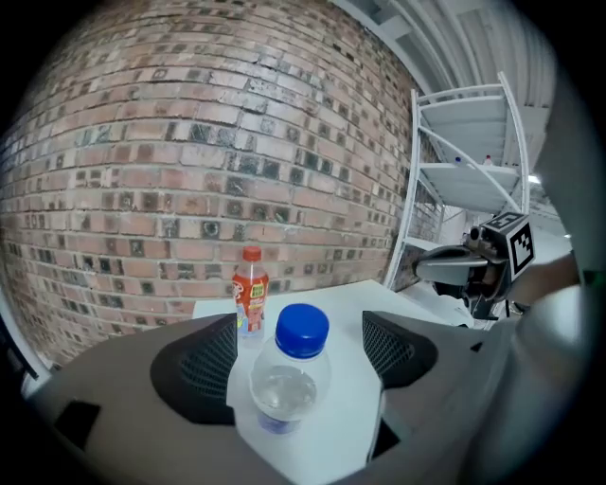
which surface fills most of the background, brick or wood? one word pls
Brick
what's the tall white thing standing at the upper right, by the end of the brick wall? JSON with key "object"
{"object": "shelving unit"}
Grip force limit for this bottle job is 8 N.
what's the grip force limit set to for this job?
8 N
Given the spot at pixel (x=221, y=283) and the blue cap seen at (x=302, y=330), return the one farther from the camera.
the spot at pixel (x=221, y=283)
how far is the spot at pixel (x=210, y=241) from the blue cap seen at (x=302, y=330) in real life
38.1 cm
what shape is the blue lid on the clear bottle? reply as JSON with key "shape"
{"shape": "cylindrical"}
What's the camera's distance to the spot at pixel (x=383, y=357)?
5.7 cm
